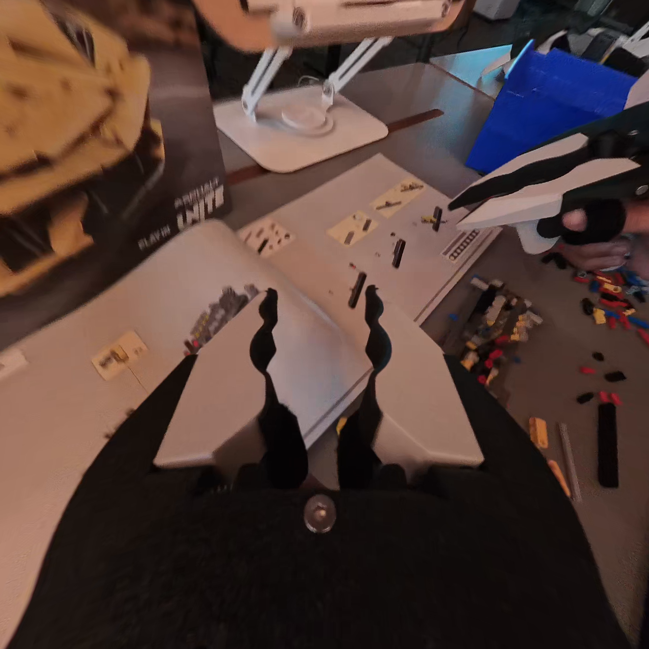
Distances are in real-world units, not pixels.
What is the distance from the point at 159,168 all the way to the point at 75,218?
65mm

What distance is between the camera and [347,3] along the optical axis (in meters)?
0.237

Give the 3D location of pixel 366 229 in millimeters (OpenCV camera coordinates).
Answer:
(47, -105, 301)

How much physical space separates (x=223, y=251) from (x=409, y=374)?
0.190 metres

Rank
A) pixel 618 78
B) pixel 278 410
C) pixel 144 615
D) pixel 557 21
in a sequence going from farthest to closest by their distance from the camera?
pixel 557 21 > pixel 618 78 > pixel 278 410 > pixel 144 615

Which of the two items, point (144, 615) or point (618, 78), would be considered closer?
point (144, 615)

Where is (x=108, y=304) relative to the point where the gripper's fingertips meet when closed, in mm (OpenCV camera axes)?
(-166, -1, 57)

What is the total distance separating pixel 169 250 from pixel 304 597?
0.785 ft

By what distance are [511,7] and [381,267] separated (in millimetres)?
5808

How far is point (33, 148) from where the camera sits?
14.2 cm

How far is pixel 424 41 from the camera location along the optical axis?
1.870 ft

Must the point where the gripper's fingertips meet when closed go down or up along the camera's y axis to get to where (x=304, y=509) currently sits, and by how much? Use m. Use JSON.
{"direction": "down", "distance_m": 0.049}

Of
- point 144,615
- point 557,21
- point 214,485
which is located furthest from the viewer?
point 557,21

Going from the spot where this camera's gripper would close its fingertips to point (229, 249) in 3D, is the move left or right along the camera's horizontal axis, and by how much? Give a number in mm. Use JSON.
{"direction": "left", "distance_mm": 78}

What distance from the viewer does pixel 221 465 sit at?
0.063m

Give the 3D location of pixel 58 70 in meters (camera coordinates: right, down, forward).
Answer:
(-0.131, -0.126, 0.134)

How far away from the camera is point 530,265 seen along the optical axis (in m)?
0.315

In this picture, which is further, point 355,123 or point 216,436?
point 355,123

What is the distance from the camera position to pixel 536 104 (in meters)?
0.315

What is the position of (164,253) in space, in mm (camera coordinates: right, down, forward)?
(-129, -57, 220)

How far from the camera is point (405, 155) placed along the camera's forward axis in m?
0.393

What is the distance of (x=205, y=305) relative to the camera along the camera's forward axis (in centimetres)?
20.6

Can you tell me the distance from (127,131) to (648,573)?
443 millimetres

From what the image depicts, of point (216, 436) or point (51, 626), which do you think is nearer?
point (51, 626)

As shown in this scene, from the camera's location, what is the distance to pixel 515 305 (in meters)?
0.245

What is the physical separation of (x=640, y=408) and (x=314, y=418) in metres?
0.295

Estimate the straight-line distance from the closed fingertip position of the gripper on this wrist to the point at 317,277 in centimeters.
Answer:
10.8
